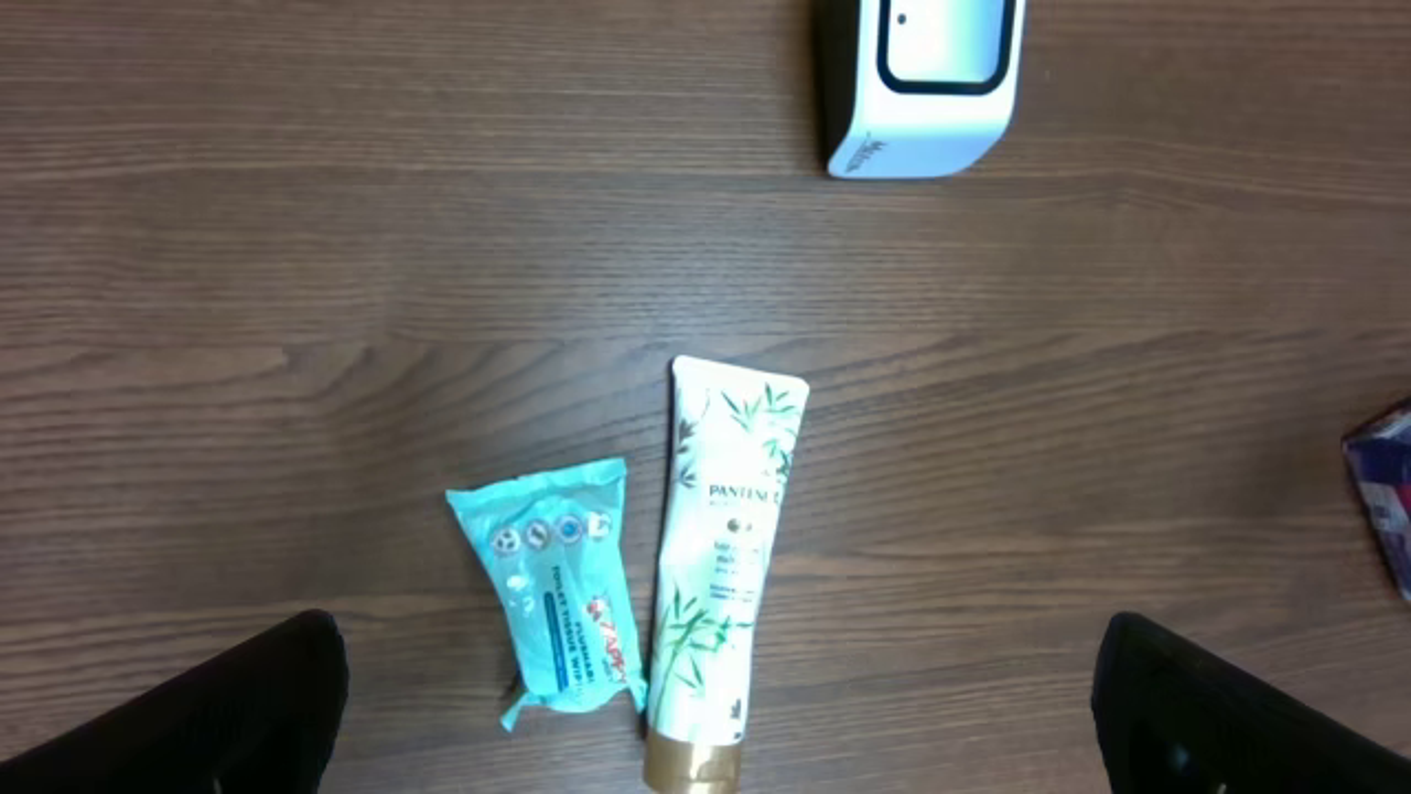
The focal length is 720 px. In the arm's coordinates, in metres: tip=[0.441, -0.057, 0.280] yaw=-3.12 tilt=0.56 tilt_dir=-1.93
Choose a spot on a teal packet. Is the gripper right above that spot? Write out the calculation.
Teal packet: at (541, 519)
Spot straight below the gripper: (584, 497)
Error right in the picture ≈ -0.020 m
Error up in the picture ≈ -0.011 m
Picture right, in the arm's axes = (cos(yaw), sin(yaw)) = (cos(-3.12), sin(-3.12)) = (-1.000, -0.022)
Picture up, in the arm's axes = (-sin(yaw), cos(yaw)) = (0.022, -1.000)
Move = error right · picture right + error up · picture up = -0.020 · (-1.000, -0.022) + (-0.011) · (0.022, -1.000) = (0.020, 0.011) m
Target = tip + move = (0.441, -0.057) + (0.020, 0.011) = (0.461, -0.046) m
Distance to move = √(0.020² + 0.011²) = 0.023 m
Lined up (within 0.02 m)? 0.023 ≥ 0.02, so no
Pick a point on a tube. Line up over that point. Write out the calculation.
Tube: at (737, 404)
Spot straight below the gripper: (584, 497)
Error right in the picture ≈ 0.077 m
Error up in the picture ≈ 0.048 m
Picture right, in the arm's axes = (cos(yaw), sin(yaw)) = (cos(-3.12), sin(-3.12)) = (-1.000, -0.022)
Picture up, in the arm's axes = (-sin(yaw), cos(yaw)) = (0.022, -1.000)
Move = error right · picture right + error up · picture up = 0.077 · (-1.000, -0.022) + 0.048 · (0.022, -1.000) = (-0.076, -0.050) m
Target = tip + move = (0.441, -0.057) + (-0.076, -0.050) = (0.365, -0.107) m
Distance to move = √((-0.076)² + (-0.050)²) = 0.091 m
Lined up before moving (within 0.02 m)? 0.091 ≥ 0.02, so no
